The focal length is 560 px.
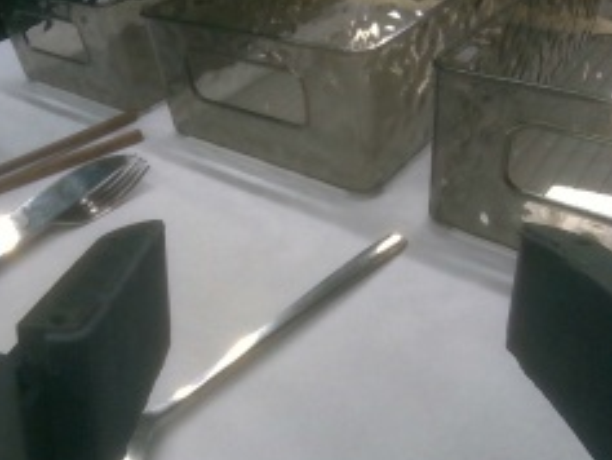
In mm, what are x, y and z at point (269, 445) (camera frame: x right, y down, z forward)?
(-12, 70, 183)

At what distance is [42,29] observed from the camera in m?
0.389

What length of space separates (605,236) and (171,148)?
0.786ft

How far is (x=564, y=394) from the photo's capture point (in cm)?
8.5

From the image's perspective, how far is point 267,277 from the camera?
9.66 inches

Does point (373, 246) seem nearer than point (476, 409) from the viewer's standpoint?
No

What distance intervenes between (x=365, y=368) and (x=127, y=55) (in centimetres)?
26.0

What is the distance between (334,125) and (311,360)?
11.3cm

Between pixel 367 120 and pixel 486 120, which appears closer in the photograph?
pixel 486 120

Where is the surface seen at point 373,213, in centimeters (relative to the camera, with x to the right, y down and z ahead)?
(3.2, -0.8, 27.4)

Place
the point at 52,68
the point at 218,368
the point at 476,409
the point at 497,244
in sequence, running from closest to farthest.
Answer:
the point at 476,409
the point at 218,368
the point at 497,244
the point at 52,68

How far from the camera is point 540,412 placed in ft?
0.607

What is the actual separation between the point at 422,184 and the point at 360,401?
0.131 metres

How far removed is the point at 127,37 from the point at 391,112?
0.187m

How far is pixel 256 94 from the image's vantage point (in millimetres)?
304

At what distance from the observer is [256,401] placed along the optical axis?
0.197 m

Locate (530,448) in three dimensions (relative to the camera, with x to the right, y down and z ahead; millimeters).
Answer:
(69, 67, 176)

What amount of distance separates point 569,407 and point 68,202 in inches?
10.24

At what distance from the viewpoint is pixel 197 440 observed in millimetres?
187

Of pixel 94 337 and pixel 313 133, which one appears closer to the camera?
pixel 94 337

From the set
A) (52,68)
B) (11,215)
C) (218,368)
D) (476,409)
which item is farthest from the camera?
(52,68)

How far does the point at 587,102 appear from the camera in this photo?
186 millimetres

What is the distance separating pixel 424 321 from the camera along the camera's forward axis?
0.219 metres
